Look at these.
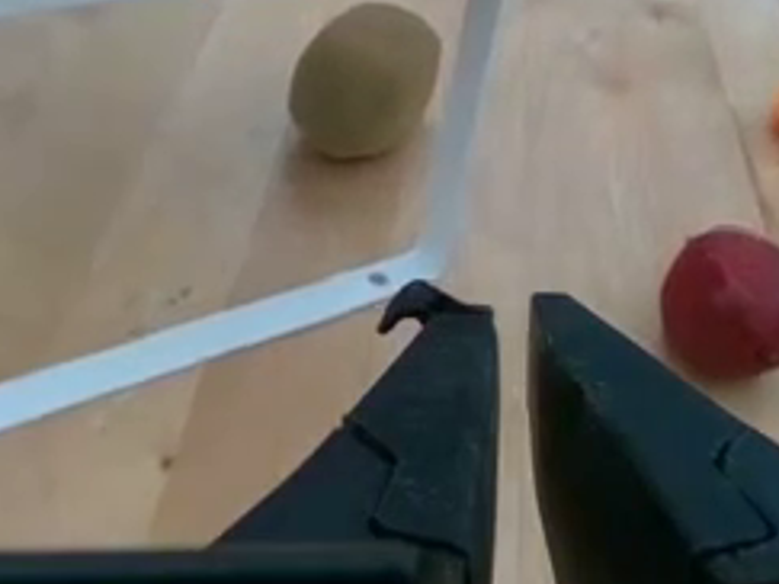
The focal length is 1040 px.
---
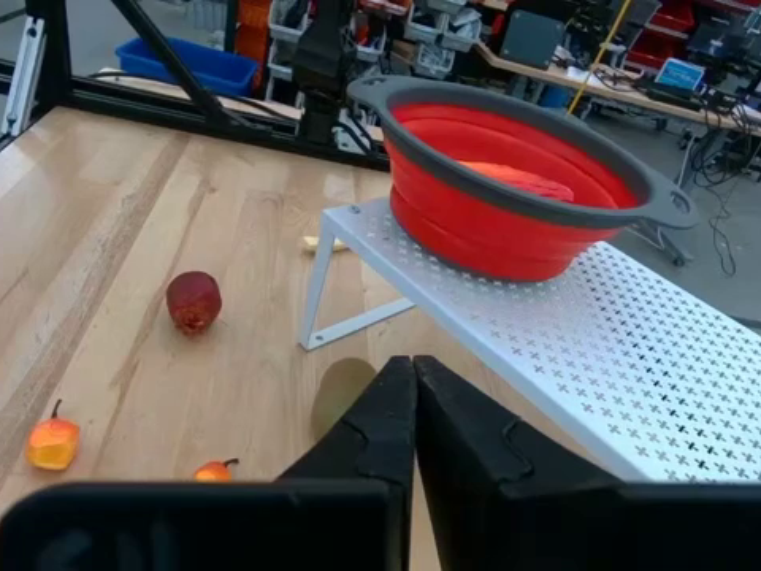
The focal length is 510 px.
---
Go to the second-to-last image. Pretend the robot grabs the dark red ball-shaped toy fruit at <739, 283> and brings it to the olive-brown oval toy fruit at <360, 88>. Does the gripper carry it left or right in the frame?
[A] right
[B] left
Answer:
B
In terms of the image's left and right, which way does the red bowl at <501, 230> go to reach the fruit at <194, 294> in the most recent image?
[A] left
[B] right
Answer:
A
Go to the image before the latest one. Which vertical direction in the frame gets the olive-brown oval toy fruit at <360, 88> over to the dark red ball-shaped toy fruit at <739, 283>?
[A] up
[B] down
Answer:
B
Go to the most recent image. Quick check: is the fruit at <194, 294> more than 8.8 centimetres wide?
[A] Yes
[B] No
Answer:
B
